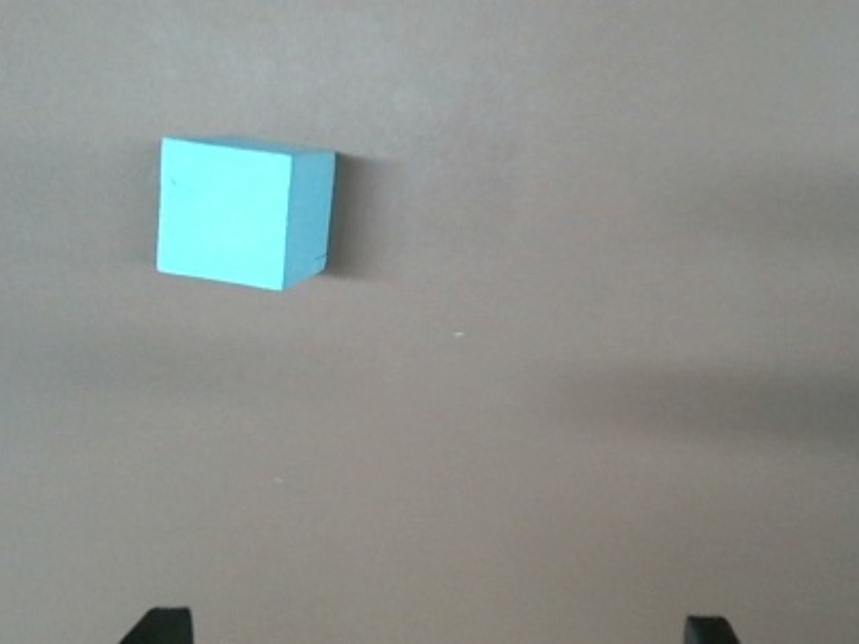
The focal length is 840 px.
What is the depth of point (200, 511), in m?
0.466
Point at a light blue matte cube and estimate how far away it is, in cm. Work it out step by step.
Position in the image: (243, 205)
Edge pixels: (160, 206), (329, 221)
Span in pixels = sqrt((329 - 160)^2 + (221 - 206)^2) = 170 px
Physical span: about 7.7 cm
Distance from the camera = focal length * physical span / span in pixels = 840 * 7.7 / 170 = 38.0 cm
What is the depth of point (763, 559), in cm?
42.8
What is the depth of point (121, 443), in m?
0.462
